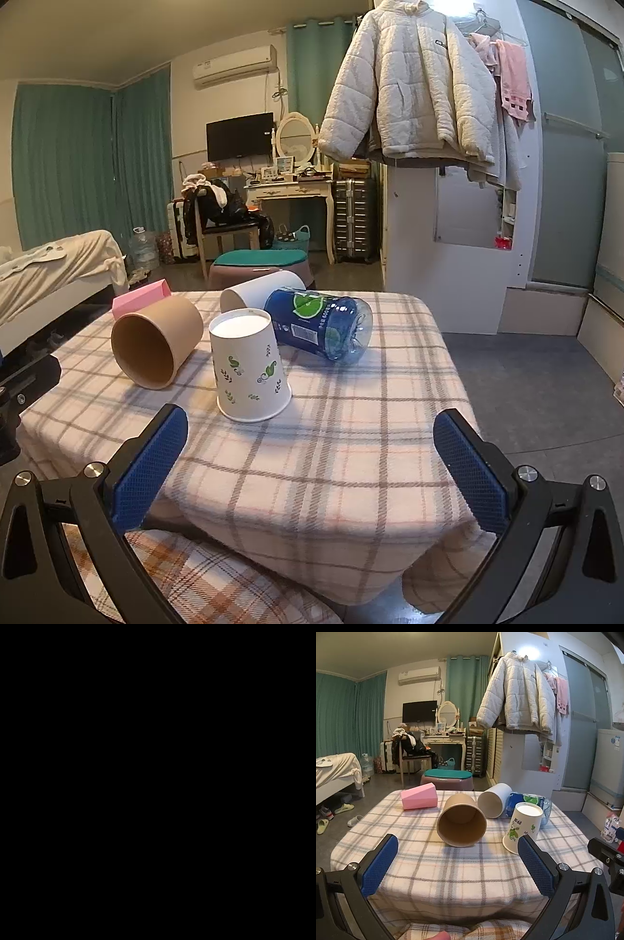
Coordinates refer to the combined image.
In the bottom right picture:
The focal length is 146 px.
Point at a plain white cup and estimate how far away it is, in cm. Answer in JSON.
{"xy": [495, 800], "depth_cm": 34.4}
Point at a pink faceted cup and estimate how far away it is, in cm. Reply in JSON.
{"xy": [419, 796], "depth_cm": 38.0}
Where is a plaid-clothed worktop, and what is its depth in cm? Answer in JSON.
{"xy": [439, 871], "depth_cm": 20.8}
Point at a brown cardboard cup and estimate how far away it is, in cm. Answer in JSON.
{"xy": [462, 820], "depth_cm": 32.8}
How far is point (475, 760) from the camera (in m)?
2.396
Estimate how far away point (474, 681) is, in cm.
219.2
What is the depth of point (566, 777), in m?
1.278
